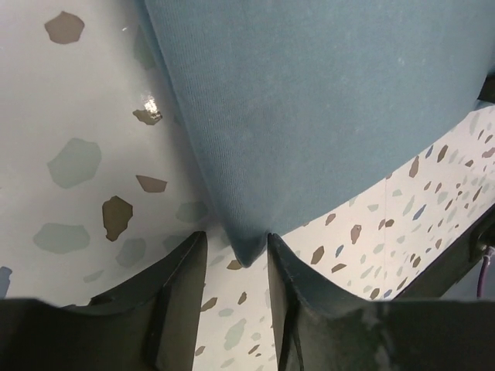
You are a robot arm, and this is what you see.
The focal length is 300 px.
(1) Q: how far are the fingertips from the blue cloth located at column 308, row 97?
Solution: Around 0.075 meters.
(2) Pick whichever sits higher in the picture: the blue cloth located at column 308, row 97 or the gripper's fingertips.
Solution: The blue cloth located at column 308, row 97.
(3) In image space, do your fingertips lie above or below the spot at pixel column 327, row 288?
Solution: Above.
